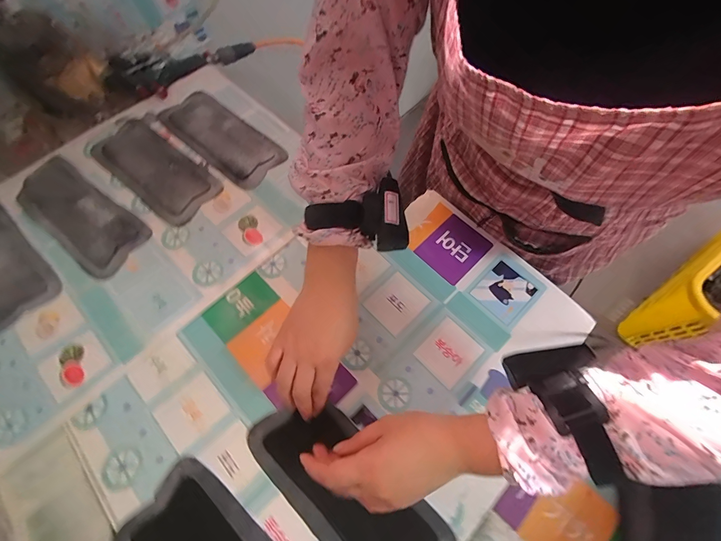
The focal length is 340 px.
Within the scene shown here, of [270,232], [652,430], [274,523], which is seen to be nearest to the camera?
[652,430]

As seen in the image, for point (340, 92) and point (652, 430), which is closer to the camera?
point (652, 430)

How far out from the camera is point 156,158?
512 mm

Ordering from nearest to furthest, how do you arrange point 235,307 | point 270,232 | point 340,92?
point 340,92 → point 235,307 → point 270,232

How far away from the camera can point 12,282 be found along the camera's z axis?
426 mm

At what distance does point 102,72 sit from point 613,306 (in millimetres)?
1528

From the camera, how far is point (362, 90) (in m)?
0.296

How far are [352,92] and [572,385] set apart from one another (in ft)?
0.999

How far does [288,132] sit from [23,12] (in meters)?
0.377

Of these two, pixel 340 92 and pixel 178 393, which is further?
pixel 178 393

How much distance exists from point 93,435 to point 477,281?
0.478 meters

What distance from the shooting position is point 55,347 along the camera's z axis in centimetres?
39.6

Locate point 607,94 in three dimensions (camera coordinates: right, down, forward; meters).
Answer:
(0.202, -0.145, 0.276)

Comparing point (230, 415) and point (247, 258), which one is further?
point (247, 258)

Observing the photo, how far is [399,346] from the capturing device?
41.2cm

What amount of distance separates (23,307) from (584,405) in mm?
609

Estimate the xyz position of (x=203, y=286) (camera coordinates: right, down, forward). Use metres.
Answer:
(-0.202, 0.020, 0.434)

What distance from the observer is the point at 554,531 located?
0.341 m

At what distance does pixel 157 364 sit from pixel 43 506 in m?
0.158

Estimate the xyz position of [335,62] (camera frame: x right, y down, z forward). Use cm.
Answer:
(-2.1, -17.6, 28.5)

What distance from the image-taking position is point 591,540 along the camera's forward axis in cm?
33.9

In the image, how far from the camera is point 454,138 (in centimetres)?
39.5

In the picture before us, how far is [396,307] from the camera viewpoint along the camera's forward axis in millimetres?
433
